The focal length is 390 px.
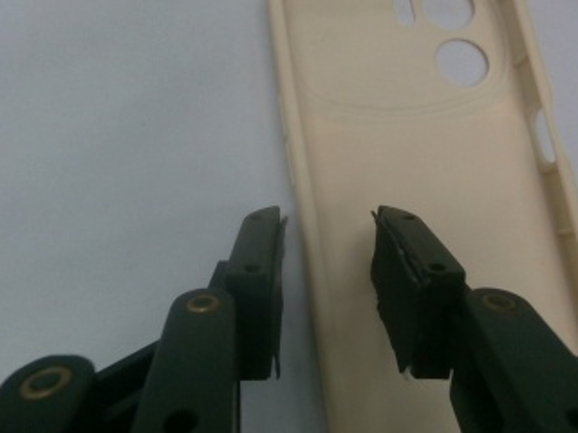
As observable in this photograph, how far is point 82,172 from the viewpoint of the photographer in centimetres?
11.4

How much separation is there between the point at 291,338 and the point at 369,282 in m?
0.026

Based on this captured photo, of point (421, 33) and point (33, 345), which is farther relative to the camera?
point (421, 33)

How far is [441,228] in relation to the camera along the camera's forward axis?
0.104 m

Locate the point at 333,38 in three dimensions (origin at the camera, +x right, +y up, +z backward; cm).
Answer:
(1.4, 5.8, -12.7)

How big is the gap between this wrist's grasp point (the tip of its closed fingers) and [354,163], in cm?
2.7

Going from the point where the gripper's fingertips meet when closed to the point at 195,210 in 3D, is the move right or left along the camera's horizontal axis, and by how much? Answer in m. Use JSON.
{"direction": "left", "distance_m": 0.037}

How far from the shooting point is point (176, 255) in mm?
112

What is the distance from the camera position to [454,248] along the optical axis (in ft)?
0.338

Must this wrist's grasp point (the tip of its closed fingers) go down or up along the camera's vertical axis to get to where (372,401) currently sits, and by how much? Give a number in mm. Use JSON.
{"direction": "down", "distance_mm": 37}

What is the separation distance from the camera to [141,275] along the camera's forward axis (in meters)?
0.110

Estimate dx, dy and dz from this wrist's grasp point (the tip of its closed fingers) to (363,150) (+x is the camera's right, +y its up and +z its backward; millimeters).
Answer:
(13, 28, -8)

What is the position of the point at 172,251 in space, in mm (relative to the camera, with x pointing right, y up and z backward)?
(-33, -10, -112)

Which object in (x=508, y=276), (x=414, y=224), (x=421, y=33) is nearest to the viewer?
(x=414, y=224)

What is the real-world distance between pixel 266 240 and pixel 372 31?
3.50 inches

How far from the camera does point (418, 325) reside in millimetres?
72

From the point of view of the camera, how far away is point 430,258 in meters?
0.073

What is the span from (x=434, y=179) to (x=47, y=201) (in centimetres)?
11.4

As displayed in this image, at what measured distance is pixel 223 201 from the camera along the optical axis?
116 millimetres

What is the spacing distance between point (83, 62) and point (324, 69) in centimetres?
7.4

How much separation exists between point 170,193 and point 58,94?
0.046 metres

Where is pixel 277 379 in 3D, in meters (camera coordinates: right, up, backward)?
(-0.003, -0.046, -0.109)

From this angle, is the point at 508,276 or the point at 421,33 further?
the point at 421,33

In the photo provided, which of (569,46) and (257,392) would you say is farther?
(569,46)

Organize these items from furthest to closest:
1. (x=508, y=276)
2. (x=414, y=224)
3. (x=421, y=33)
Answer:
(x=421, y=33)
(x=508, y=276)
(x=414, y=224)

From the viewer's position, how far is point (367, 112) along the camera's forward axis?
0.124m

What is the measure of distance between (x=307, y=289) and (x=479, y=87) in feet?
0.293
